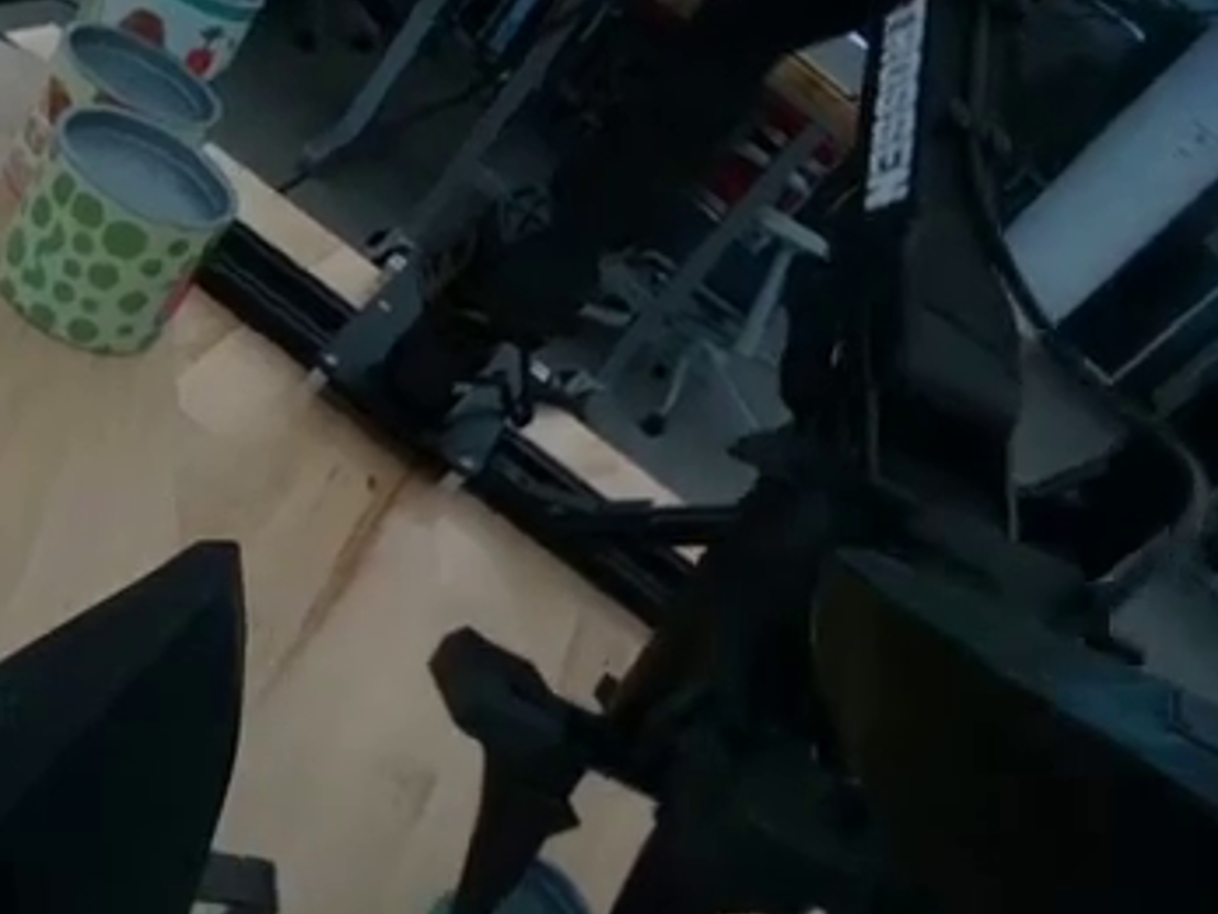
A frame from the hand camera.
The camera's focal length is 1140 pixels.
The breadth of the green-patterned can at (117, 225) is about 0.057 m.
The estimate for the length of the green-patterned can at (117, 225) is 0.083 m.
